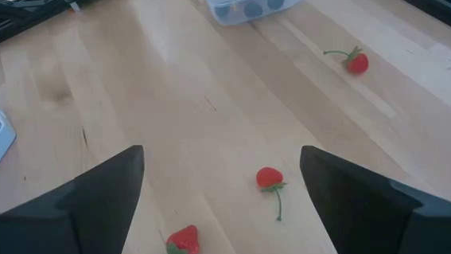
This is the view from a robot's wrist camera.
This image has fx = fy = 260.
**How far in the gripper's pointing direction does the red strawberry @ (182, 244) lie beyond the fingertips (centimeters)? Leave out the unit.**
8.3

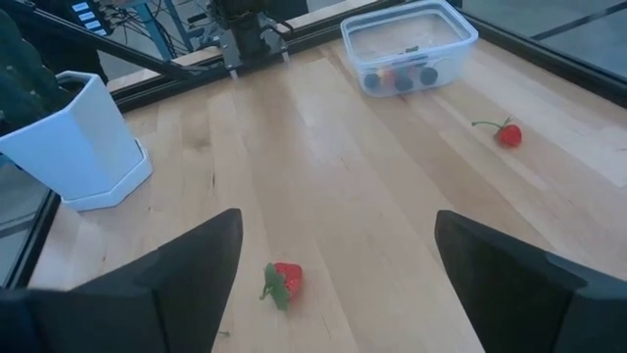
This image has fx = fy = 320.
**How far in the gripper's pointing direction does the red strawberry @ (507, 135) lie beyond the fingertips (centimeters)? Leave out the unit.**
25.0

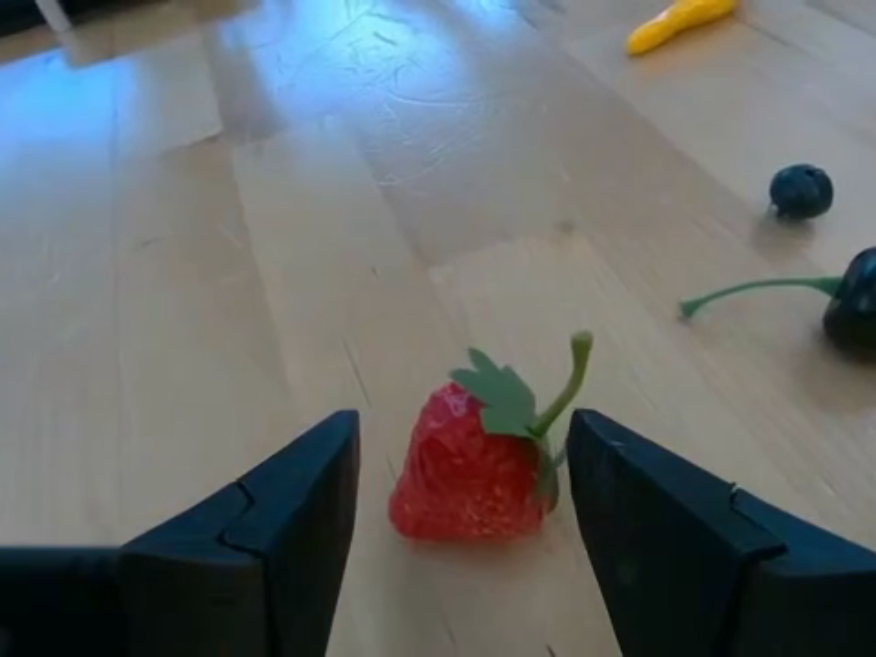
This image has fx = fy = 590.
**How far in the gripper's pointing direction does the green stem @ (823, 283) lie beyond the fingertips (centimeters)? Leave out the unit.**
4.7

